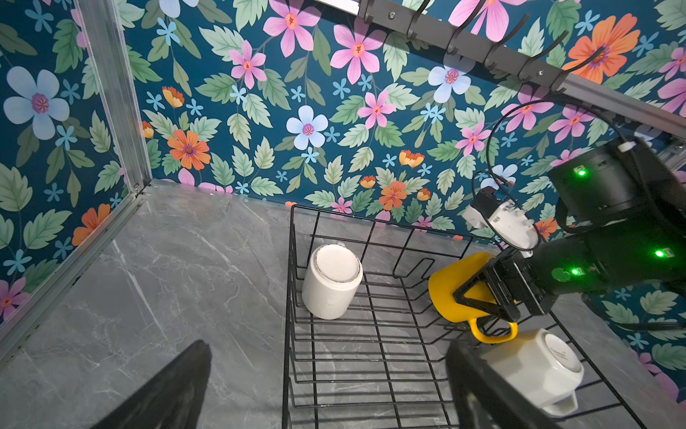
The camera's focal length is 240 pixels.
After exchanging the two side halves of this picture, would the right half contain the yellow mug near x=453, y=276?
No
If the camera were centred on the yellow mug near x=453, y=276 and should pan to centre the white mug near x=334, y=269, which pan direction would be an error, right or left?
Right
